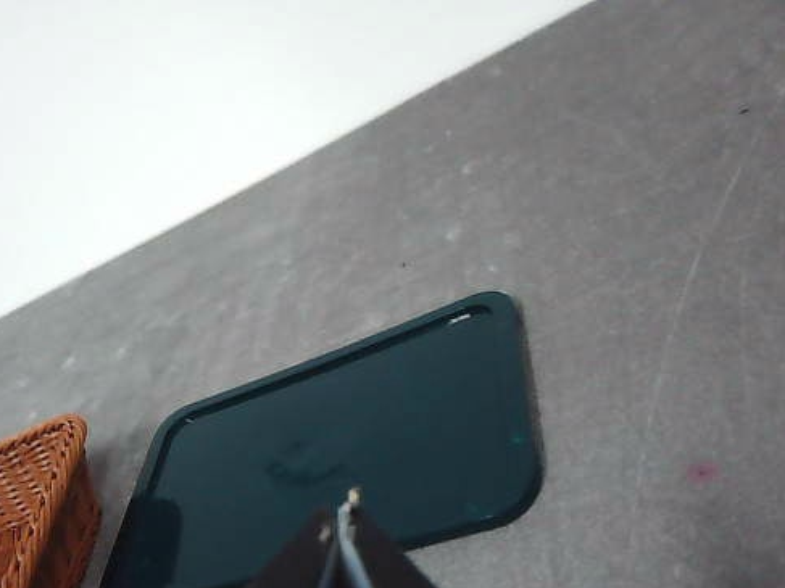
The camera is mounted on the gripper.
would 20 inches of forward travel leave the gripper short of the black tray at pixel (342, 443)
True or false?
False.
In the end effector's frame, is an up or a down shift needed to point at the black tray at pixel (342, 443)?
Down.
